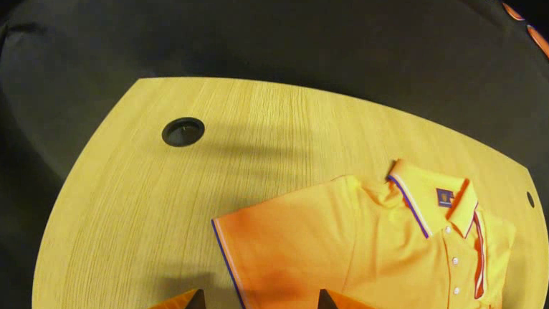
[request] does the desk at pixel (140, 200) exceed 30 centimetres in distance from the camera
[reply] No.
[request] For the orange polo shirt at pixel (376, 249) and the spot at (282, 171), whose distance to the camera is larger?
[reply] The spot at (282, 171).
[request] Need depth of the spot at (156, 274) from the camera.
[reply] 16.1 centimetres.
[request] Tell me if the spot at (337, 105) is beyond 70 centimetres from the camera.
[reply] No.
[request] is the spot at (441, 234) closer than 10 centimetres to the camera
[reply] No.
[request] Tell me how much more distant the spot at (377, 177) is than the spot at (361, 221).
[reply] 5.2 centimetres.
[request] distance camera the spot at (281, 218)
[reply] 22.0 centimetres.
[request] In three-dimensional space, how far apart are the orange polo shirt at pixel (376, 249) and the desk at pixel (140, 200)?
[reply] 26.2 centimetres.
